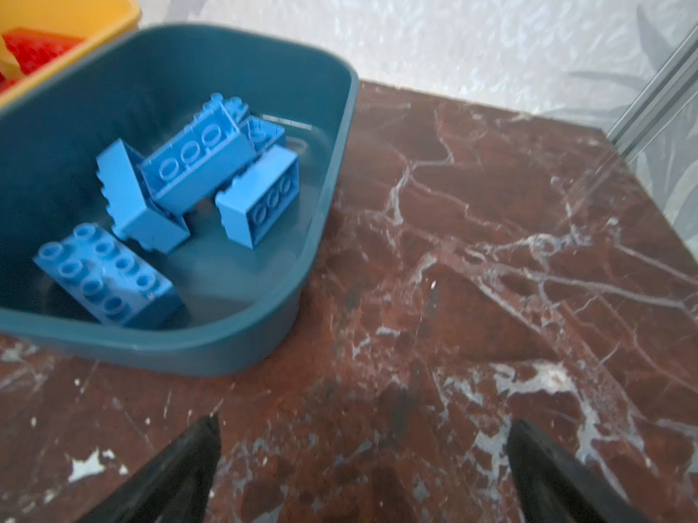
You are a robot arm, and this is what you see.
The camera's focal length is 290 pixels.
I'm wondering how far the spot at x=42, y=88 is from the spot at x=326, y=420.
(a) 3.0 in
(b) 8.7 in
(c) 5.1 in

b

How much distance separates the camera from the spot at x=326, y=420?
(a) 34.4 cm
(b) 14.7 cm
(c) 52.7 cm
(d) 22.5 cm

b

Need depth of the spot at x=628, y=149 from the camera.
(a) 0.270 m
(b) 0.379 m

b

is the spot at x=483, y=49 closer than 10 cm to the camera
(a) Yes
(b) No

b

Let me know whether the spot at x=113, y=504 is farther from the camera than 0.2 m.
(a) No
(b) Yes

a

